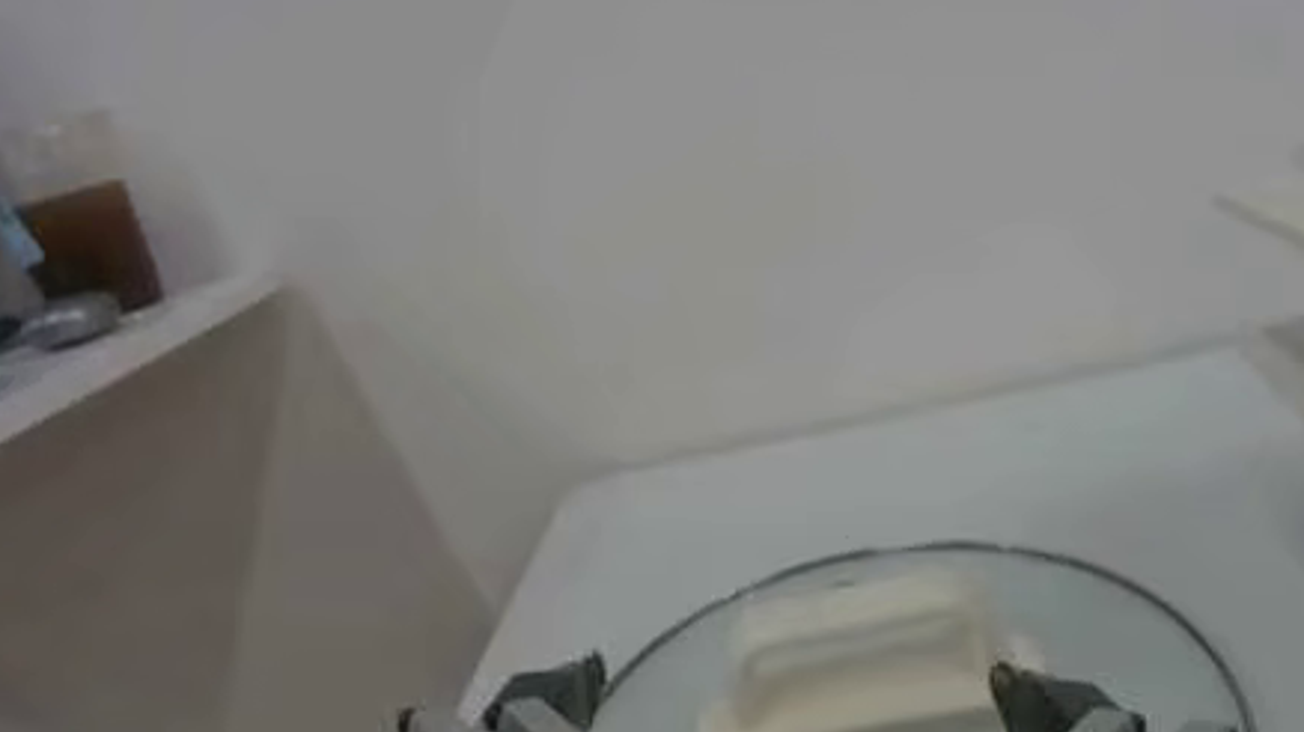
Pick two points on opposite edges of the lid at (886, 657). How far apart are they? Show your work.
Real size: about 26.3 cm
Edge pixels: (650, 647), (1230, 673)
Apparent size = sqrt((1230 - 650)^2 + (673 - 647)^2) = 581 px
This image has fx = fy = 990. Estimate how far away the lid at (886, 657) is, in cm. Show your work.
Distance = focal length * real size / apparent size = 990 * 26.3 / 581 = 44.8 cm
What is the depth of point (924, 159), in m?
0.624
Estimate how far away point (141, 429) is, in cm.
74.9
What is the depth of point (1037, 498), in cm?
53.6
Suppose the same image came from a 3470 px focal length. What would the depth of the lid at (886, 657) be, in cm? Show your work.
Distance = focal length * real size / apparent size = 3470 * 26.3 / 581 = 157.1 cm
